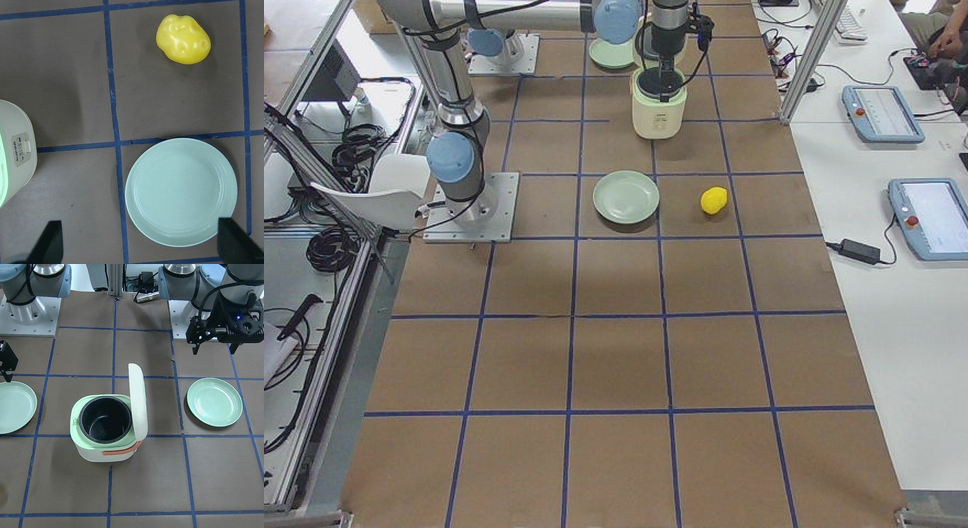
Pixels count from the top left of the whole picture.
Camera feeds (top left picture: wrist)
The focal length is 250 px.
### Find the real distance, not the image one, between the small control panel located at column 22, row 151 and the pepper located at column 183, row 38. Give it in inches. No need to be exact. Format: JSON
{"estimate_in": 12}

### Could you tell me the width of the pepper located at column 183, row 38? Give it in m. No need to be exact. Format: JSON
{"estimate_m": 0.09}

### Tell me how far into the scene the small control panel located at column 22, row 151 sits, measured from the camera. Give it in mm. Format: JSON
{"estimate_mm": 371}

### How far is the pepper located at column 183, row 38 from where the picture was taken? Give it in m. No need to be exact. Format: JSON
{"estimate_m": 0.41}

